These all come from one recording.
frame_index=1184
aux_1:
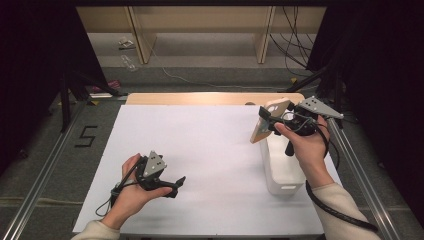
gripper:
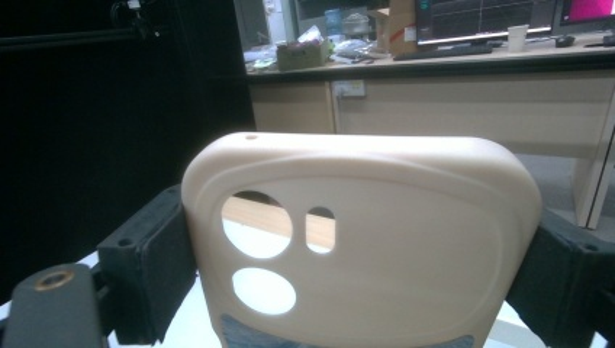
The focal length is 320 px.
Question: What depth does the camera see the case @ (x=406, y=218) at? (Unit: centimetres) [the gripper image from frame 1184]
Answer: About 7.0 centimeters.

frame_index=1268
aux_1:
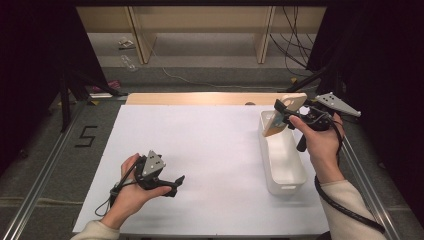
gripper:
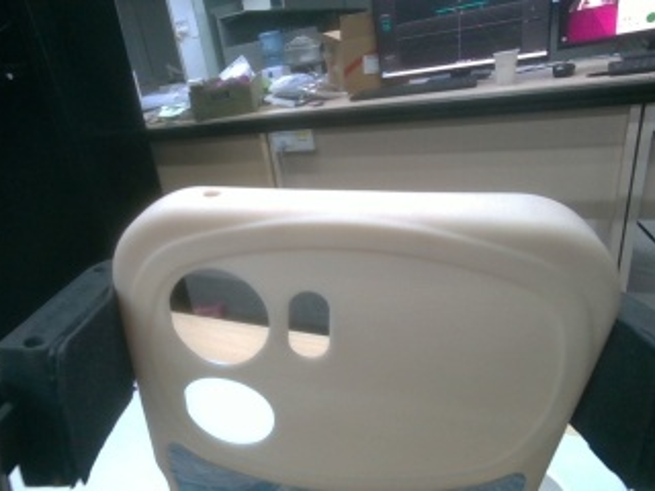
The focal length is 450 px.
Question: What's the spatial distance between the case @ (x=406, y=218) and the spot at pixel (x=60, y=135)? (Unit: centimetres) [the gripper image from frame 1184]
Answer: Around 125.7 centimeters, point to point.

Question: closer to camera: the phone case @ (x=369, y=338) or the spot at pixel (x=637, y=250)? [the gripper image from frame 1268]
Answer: The phone case @ (x=369, y=338) is closer.

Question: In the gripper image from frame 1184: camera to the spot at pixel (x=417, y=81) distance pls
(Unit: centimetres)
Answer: Close to 151.2 centimeters.

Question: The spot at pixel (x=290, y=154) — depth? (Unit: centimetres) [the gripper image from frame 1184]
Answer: 7.0 centimeters from the camera.

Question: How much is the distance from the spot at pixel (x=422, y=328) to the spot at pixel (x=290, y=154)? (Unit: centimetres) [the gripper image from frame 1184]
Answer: 5.6 centimeters or so.

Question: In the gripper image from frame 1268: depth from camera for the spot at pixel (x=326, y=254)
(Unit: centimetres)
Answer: It's roughly 7.0 centimeters from the lens.

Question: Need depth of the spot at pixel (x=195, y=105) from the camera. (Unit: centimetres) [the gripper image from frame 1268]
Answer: Roughly 175.2 centimeters from the viewpoint.

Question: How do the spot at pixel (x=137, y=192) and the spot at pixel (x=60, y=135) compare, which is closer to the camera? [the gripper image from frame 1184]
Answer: The spot at pixel (x=60, y=135) is closer.

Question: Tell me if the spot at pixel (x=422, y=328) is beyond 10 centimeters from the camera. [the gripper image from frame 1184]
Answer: no

